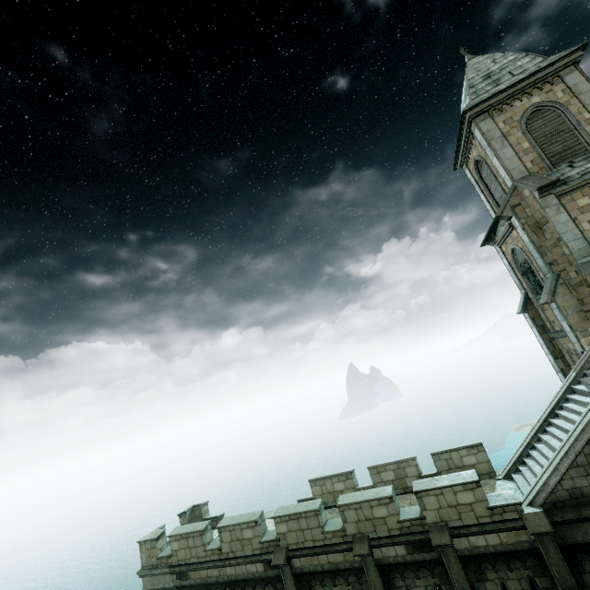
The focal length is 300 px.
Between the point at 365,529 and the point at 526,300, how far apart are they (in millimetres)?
15326

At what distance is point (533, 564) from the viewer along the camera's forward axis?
9234 mm

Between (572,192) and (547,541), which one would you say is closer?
(547,541)

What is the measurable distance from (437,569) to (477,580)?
1.18m

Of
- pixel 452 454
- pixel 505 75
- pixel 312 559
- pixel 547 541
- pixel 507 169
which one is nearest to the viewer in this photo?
pixel 547 541

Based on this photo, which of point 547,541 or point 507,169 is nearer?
point 547,541

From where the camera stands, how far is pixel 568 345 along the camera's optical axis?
1545 cm

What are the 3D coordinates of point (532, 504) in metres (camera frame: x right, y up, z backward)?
(7.69, -6.79, -9.55)

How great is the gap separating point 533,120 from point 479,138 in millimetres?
2371

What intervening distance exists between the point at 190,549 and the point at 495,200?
2523cm

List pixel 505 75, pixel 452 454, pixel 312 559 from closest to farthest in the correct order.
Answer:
1. pixel 312 559
2. pixel 452 454
3. pixel 505 75

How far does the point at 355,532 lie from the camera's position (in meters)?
11.1

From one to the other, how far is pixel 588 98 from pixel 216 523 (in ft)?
97.9

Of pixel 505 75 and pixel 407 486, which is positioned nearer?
pixel 407 486

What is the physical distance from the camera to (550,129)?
15.0 metres

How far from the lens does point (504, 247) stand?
17938 mm

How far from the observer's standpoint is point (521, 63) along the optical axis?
54.4ft

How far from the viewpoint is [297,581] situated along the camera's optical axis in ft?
38.7

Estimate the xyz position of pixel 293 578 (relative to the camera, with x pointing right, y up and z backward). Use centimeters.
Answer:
(-5, -1124, -1170)

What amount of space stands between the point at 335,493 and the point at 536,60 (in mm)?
25509

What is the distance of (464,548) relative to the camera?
9.80m

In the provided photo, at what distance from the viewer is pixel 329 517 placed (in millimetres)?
13766

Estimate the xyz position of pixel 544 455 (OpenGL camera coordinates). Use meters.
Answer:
(9.25, -5.97, -10.95)
